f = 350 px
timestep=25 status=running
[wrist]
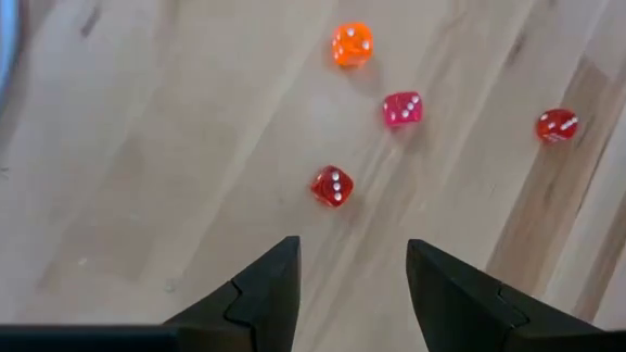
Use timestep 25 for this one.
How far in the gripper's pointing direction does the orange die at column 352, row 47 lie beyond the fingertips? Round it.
approximately 7 centimeters
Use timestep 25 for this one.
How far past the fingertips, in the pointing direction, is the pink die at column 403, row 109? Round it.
approximately 7 centimeters
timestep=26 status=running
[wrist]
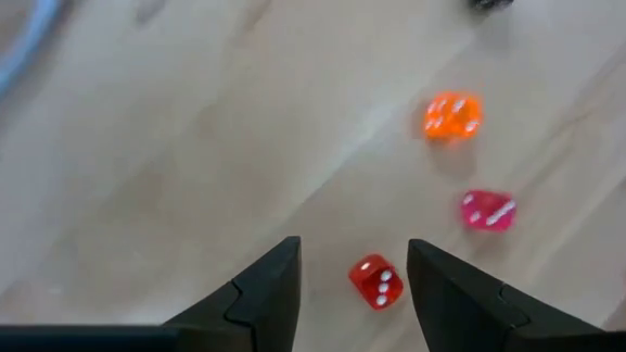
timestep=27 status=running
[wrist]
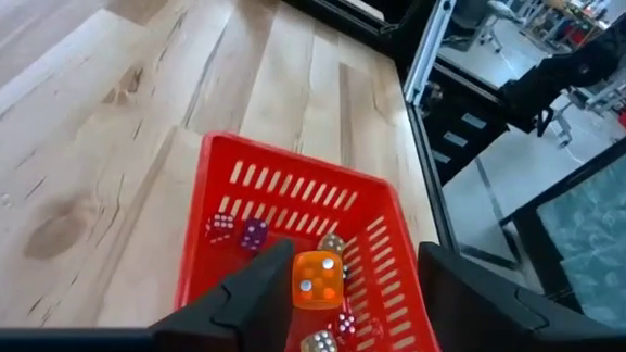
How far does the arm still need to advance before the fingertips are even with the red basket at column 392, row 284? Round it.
approximately 6 centimeters
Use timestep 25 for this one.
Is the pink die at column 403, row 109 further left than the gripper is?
no
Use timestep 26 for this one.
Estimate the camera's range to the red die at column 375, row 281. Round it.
approximately 12 centimeters
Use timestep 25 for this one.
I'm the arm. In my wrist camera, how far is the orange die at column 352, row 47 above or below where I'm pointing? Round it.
6 centimeters up
